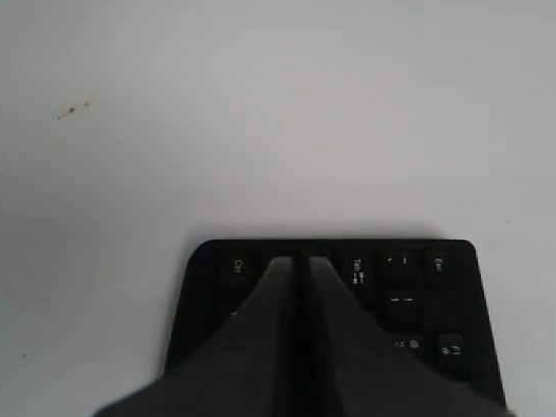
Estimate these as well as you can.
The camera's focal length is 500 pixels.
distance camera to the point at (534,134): 297 mm
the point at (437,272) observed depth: 233 mm
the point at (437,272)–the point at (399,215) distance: 48 mm
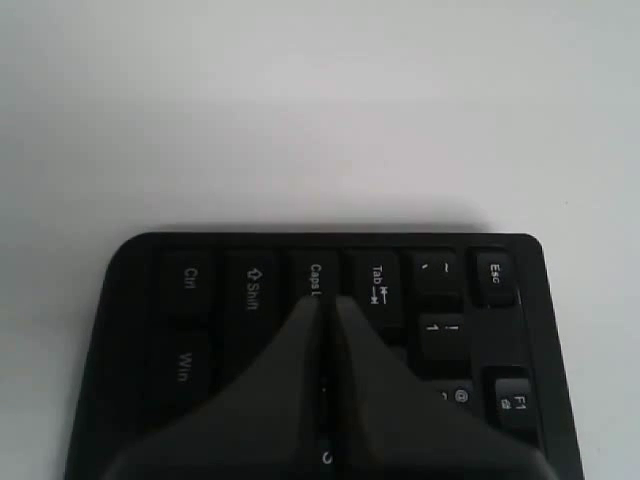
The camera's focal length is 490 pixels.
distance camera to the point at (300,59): 201 mm
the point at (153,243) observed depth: 153 mm
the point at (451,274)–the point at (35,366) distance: 129 mm
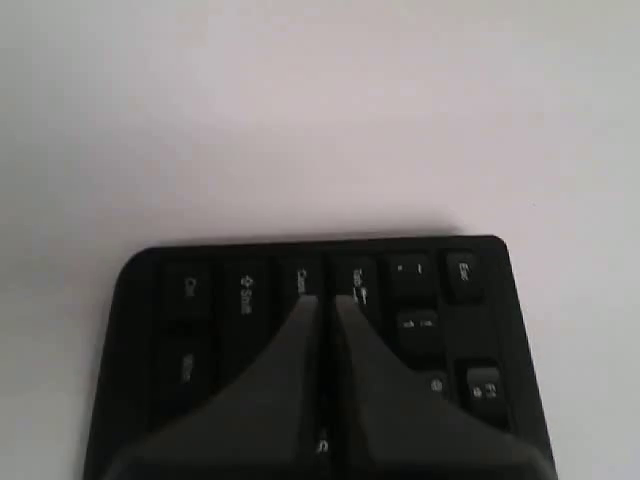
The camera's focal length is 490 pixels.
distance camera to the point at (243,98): 216 mm
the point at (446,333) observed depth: 166 mm
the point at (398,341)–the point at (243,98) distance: 123 mm
